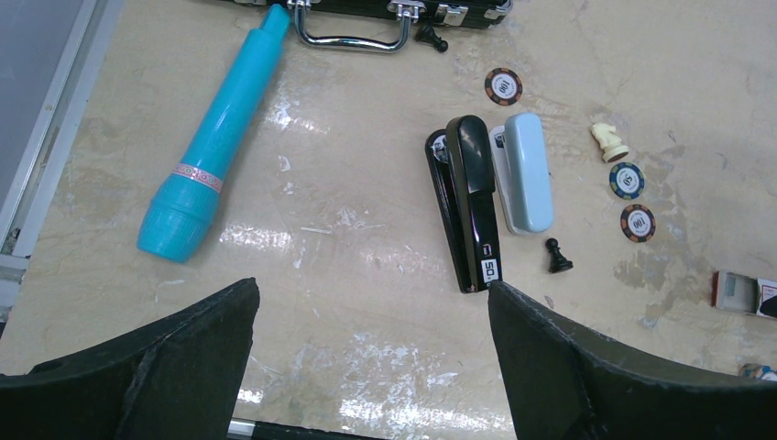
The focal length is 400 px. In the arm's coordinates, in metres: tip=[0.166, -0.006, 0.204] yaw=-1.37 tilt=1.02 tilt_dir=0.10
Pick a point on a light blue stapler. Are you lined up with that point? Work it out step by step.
Light blue stapler: pixel (524, 175)
Where the gripper would land if lowered straight down: (344, 289)
Gap right in the picture ~ 0.147 m
Gap up in the picture ~ 0.097 m
Picture right, in the arm's axes = (cos(yaw), sin(yaw)) = (cos(-1.37), sin(-1.37)) = (0.199, -0.980)
Picture up, in the arm's axes = (-sin(yaw), cos(yaw)) = (0.980, 0.199)
Move = gap right * picture right + gap up * picture up = 0.147 * (0.199, -0.980) + 0.097 * (0.980, 0.199) = (0.124, -0.125) m
Target = tip + move = (0.166, -0.006) + (0.124, -0.125) = (0.290, -0.131) m
Length of the move = sqrt(0.124**2 + (-0.125)**2) = 0.176 m
Lined up (within 0.02 m)? 0.176 >= 0.02, so no
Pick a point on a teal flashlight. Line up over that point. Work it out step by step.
Teal flashlight: pixel (215, 137)
Where the gripper would land if lowered straight down: (344, 289)
Gap right in the picture ~ -0.105 m
Gap up in the picture ~ 0.115 m
Picture right, in the arm's axes = (cos(yaw), sin(yaw)) = (cos(-1.37), sin(-1.37)) = (0.199, -0.980)
Picture up, in the arm's axes = (-sin(yaw), cos(yaw)) = (0.980, 0.199)
Move = gap right * picture right + gap up * picture up = -0.105 * (0.199, -0.980) + 0.115 * (0.980, 0.199) = (0.092, 0.126) m
Target = tip + move = (0.166, -0.006) + (0.092, 0.126) = (0.258, 0.120) m
Length of the move = sqrt(0.092**2 + 0.126**2) = 0.156 m
Lined up before the move (within 0.02 m)? 0.156 >= 0.02, so no
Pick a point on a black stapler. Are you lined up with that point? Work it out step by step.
Black stapler: pixel (471, 206)
Where the gripper would land if lowered straight down: (344, 289)
Gap right in the picture ~ 0.096 m
Gap up in the picture ~ 0.066 m
Picture right, in the arm's axes = (cos(yaw), sin(yaw)) = (cos(-1.37), sin(-1.37)) = (0.199, -0.980)
Picture up, in the arm's axes = (-sin(yaw), cos(yaw)) = (0.980, 0.199)
Move = gap right * picture right + gap up * picture up = 0.096 * (0.199, -0.980) + 0.066 * (0.980, 0.199) = (0.084, -0.081) m
Target = tip + move = (0.166, -0.006) + (0.084, -0.081) = (0.250, -0.087) m
Length of the move = sqrt(0.084**2 + (-0.081)**2) = 0.117 m
Lined up (within 0.02 m)? 0.117 >= 0.02, so no
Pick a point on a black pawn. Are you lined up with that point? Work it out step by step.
Black pawn: pixel (556, 258)
Where the gripper would land if lowered straight down: (344, 289)
Gap right in the picture ~ 0.196 m
Gap up in the picture ~ 0.031 m
Picture right, in the arm's axes = (cos(yaw), sin(yaw)) = (cos(-1.37), sin(-1.37)) = (0.199, -0.980)
Picture up, in the arm's axes = (-sin(yaw), cos(yaw)) = (0.980, 0.199)
Move = gap right * picture right + gap up * picture up = 0.196 * (0.199, -0.980) + 0.031 * (0.980, 0.199) = (0.069, -0.186) m
Target = tip + move = (0.166, -0.006) + (0.069, -0.186) = (0.235, -0.192) m
Length of the move = sqrt(0.069**2 + (-0.186)**2) = 0.198 m
Lined up (within 0.02 m)? 0.198 >= 0.02, so no
